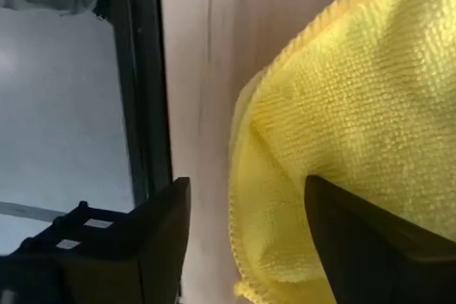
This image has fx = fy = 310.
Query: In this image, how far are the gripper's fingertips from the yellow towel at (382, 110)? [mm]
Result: About 49 mm.
